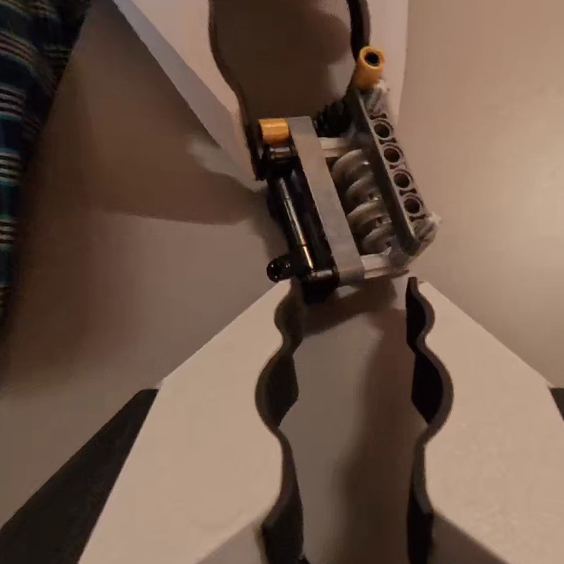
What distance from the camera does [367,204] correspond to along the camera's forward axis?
147 millimetres

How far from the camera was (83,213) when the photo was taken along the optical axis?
0.192m

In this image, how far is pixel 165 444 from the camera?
0.270 ft

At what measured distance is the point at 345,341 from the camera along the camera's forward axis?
0.521ft

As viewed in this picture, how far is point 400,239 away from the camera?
0.139 meters

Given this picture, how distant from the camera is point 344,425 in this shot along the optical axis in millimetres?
151

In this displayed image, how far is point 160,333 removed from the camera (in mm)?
172

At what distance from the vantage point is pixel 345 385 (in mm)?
154
